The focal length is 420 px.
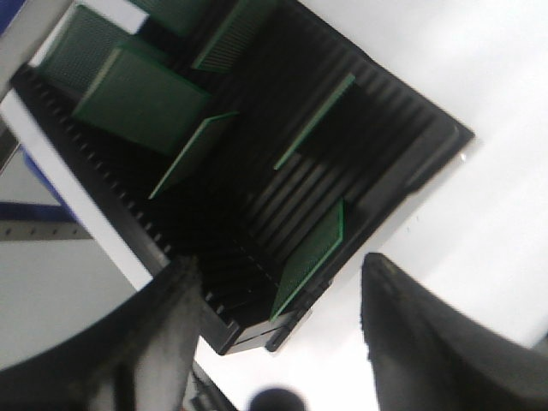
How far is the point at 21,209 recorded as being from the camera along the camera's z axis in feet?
2.365

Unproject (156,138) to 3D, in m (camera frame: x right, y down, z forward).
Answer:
(-0.089, -0.036, 0.317)

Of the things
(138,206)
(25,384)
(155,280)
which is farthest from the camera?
(138,206)

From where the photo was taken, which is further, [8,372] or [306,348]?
[306,348]

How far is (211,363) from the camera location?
12.80 inches

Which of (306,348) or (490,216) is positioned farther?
(306,348)

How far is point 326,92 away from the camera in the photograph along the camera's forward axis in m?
0.286

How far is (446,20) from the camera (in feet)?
0.966

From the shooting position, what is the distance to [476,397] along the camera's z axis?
0.066 meters

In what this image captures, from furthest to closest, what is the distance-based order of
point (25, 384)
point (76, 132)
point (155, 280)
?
point (76, 132), point (155, 280), point (25, 384)

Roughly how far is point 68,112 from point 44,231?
555 mm

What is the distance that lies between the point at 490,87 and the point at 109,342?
11.00 inches

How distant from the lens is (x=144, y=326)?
84 mm

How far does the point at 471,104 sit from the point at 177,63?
220 millimetres

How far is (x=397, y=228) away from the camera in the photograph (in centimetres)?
28.5

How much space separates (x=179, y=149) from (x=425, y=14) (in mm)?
207

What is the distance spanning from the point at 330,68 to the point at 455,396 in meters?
0.245

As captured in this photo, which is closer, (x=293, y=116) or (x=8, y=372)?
(x=8, y=372)

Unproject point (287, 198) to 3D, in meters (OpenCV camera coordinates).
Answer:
(0.009, 0.008, 0.294)

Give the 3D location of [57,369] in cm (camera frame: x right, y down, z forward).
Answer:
(-3.5, 2.9, 6.8)

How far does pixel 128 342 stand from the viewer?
0.078 meters

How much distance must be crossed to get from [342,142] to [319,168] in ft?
0.076

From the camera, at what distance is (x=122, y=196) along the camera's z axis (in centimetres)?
25.8
